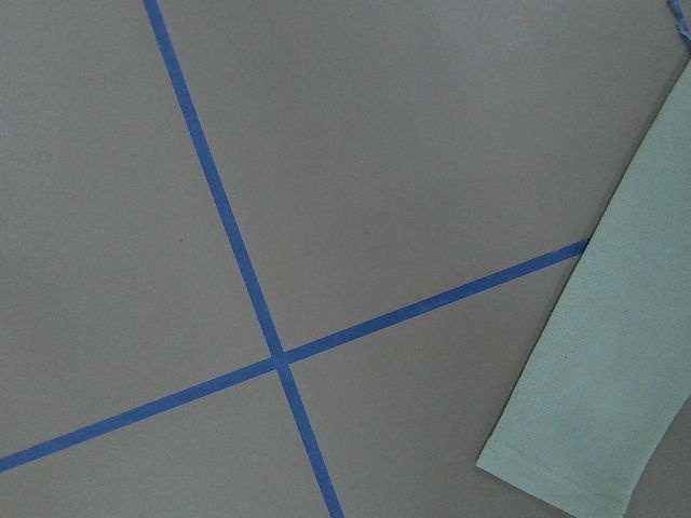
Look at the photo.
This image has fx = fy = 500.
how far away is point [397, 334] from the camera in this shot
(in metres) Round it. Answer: Roughly 0.38 metres.
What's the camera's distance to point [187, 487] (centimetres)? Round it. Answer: Roughly 35 centimetres.
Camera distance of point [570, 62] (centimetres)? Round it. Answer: Roughly 42 centimetres.
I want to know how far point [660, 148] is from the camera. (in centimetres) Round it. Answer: Roughly 42 centimetres.
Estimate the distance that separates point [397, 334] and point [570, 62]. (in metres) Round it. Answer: Roughly 0.27 metres.
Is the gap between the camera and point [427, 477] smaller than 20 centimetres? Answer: No.
